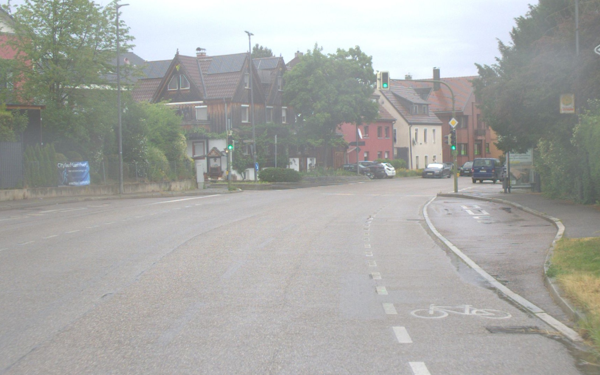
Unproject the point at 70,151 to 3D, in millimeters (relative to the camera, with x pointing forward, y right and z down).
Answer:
(51020, -9751, -1505)

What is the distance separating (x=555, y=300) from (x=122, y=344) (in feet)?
17.8

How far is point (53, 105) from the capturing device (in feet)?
164

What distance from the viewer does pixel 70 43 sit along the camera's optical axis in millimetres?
53561

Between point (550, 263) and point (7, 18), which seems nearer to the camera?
point (550, 263)

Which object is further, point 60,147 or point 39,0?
point 39,0

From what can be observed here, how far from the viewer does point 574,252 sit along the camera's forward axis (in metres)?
18.7

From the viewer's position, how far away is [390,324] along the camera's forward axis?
1187 centimetres

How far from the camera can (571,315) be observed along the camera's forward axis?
1223 cm

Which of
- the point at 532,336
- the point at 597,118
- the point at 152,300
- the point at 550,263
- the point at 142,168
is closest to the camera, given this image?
the point at 532,336

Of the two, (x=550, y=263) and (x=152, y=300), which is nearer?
(x=152, y=300)

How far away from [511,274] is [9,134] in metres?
28.2

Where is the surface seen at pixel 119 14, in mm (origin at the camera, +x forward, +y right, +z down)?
(54026, -8135, -7734)

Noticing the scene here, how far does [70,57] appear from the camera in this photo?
51.6m

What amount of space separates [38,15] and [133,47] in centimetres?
454

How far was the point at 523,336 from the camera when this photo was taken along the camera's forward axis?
438 inches

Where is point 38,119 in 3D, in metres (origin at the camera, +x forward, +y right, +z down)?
(44.03, -9.59, -2.48)

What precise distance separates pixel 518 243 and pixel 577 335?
12.4 meters

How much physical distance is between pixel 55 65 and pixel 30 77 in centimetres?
151

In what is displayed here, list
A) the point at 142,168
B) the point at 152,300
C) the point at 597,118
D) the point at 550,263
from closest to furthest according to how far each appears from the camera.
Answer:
the point at 152,300 < the point at 550,263 < the point at 597,118 < the point at 142,168

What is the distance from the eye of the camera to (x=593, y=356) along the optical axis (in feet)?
33.1

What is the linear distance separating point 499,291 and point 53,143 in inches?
1487

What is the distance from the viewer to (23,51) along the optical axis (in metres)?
62.3
